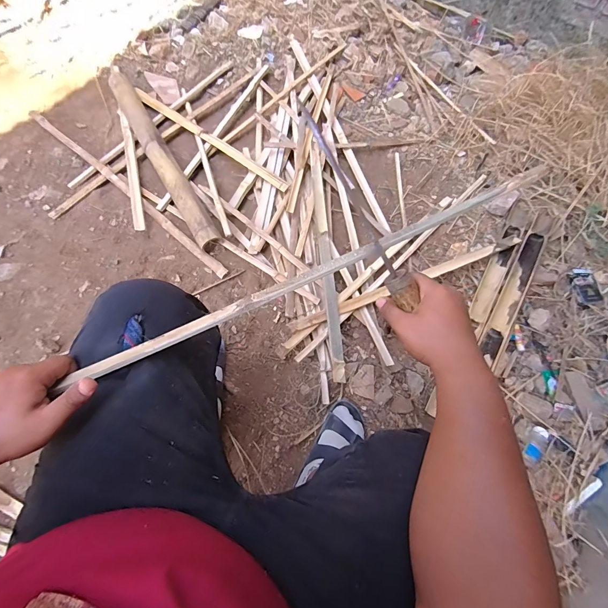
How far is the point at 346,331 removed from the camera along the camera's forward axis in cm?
89.9

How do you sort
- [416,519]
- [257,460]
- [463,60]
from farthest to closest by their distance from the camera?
[463,60], [257,460], [416,519]

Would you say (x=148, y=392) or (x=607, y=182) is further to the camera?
(x=607, y=182)

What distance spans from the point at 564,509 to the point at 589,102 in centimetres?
129.4

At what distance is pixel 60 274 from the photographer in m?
0.885

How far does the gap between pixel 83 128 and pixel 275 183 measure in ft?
2.344

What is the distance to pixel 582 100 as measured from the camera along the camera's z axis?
1.125 metres

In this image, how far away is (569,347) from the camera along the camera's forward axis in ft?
2.887

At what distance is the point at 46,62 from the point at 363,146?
1.263m

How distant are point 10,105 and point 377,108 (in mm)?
1355

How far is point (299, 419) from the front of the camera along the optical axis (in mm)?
782

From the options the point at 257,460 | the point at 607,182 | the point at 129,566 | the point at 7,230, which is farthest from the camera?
the point at 607,182

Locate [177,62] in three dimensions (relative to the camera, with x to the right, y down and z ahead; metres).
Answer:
(-0.488, -0.927, 1.277)

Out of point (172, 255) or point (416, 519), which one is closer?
point (416, 519)

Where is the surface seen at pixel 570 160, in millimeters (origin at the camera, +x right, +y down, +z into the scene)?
(905, -487, 1128)

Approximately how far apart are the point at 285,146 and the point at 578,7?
4.498 feet

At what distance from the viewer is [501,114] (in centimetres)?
118.6

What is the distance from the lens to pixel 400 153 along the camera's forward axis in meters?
1.189

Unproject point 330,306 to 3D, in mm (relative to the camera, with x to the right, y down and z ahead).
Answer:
(67, 7, 840)

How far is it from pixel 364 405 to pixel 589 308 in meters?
0.721

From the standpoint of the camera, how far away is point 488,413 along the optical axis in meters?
0.311

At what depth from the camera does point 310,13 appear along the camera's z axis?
1416 mm

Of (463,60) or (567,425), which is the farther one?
(463,60)
